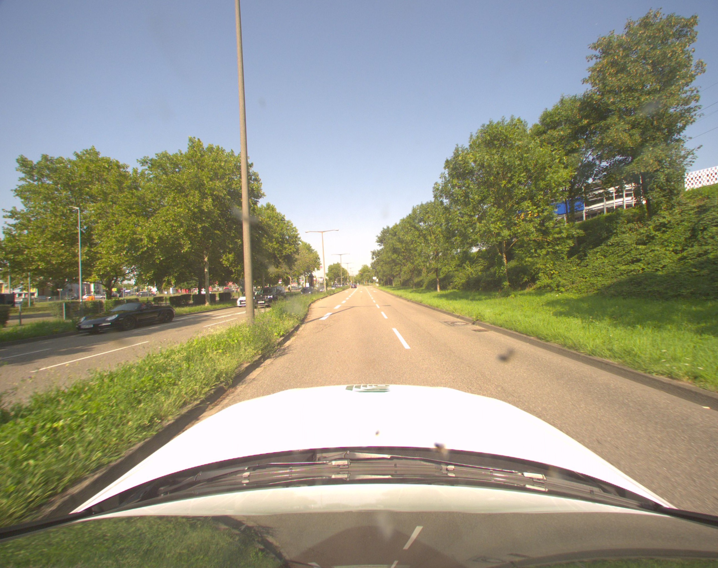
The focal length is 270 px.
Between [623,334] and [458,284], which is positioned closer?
[623,334]

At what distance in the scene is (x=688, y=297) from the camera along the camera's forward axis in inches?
336

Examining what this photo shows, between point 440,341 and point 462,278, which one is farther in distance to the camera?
point 462,278

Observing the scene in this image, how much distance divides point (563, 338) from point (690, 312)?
13.3ft

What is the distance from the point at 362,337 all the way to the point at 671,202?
18.8 metres

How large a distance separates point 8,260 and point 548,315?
3529 centimetres

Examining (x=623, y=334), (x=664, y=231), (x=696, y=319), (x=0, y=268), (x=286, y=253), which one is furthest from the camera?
(x=286, y=253)

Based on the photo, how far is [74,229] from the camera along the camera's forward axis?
22431 millimetres

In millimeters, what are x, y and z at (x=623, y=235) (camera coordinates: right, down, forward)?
(14799, -2607, 15312)

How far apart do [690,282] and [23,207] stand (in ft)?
132

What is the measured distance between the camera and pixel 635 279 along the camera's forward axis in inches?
426

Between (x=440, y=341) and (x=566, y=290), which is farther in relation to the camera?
(x=566, y=290)

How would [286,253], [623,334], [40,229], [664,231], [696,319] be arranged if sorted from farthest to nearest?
[286,253]
[40,229]
[664,231]
[696,319]
[623,334]

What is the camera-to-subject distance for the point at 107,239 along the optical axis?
797 inches

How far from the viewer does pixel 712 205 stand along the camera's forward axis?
11469 millimetres

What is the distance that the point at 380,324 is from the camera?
10222 millimetres

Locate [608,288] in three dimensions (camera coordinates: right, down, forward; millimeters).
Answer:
(10694, 275, 11753)

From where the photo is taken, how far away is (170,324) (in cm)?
1370

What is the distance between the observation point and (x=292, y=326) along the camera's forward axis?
29.3 ft

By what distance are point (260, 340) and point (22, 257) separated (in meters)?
29.5

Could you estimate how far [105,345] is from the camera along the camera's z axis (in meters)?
8.31

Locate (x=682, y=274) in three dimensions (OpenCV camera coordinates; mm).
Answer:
(11367, -265, 9600)

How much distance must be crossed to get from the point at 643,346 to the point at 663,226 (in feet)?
46.0
